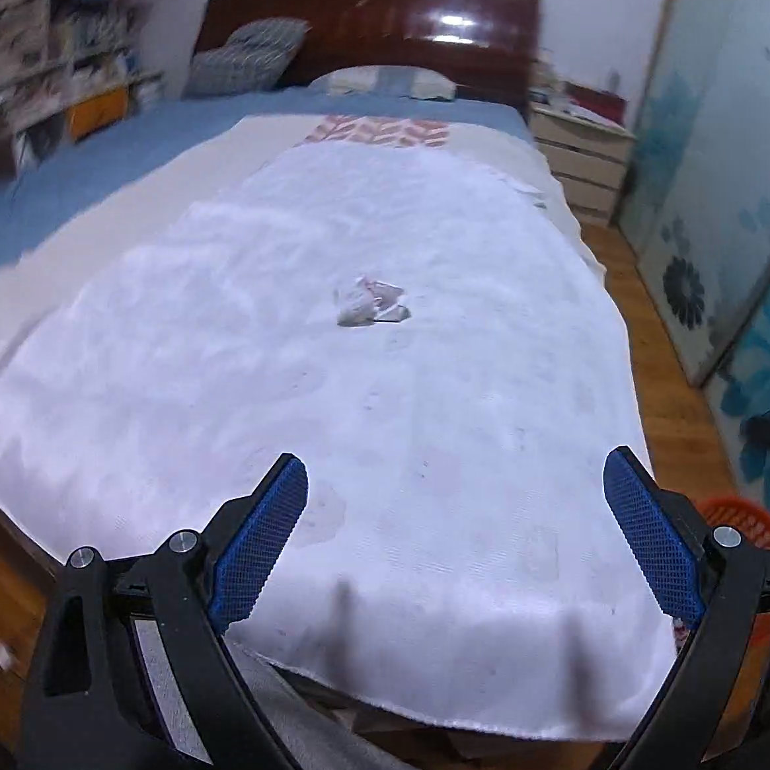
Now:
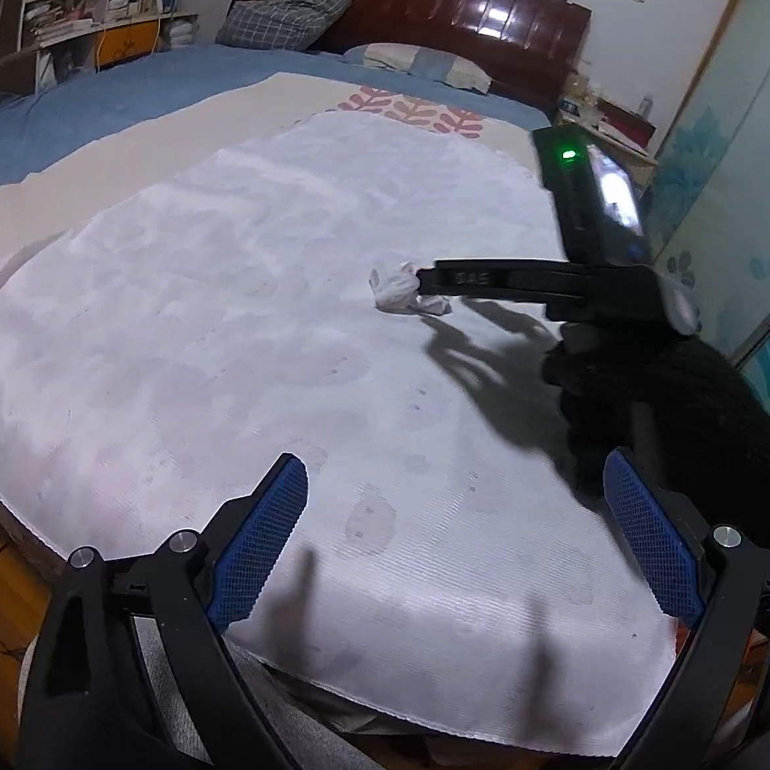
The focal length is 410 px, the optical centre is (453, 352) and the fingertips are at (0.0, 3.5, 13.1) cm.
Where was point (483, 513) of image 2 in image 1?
[434, 497]
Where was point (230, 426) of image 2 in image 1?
[204, 445]
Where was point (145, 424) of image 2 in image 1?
[137, 453]
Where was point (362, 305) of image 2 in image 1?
[324, 324]
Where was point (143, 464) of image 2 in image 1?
[135, 485]
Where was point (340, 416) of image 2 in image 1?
[300, 423]
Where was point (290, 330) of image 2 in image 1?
[258, 356]
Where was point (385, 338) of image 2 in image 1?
[342, 349]
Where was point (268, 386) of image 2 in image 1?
[236, 407]
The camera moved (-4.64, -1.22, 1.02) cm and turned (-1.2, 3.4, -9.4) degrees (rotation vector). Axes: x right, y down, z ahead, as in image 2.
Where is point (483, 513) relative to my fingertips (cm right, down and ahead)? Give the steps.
In image 1: (434, 497)
Lens distortion: small
Without the rotation = (434, 497) rotated by (1.2, -3.4, 9.4) degrees = (387, 481)
Shift in x = 387 - 483 = -96 px
Pixels from centre = 387 - 453 = -66 px
Depth = (focal length * move right - pixels from centre * move ahead) / shift = (410 * (-4.64) - (-66) * 1.02) / (-96) = (-1902.4 - (-67.32)) / (-96) = -1835.08 / (-96) = 19.1 cm
Right of the camera: about 1.5 cm
Down from the camera: about 8.0 cm
From the fingertips = (right, down, depth) - fingertips = (1.5, 8.0, 19.1) - (0.0, 3.5, 13.1) = (1.5, 4.5, 6.0) cm
Is that point where the fingertips would close? no
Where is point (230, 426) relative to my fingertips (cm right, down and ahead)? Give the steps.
In image 1: (204, 445)
Lens distortion: too large to triangulate
Depth: about 17.1 cm
Right of the camera: about -10.6 cm
Down from the camera: about 3.5 cm
From the fingertips = (right, down, depth) - fingertips = (-10.6, 3.5, 17.1) - (0.0, 3.5, 13.1) = (-10.6, 0.0, 4.0) cm
Is that point where the fingertips would close? no
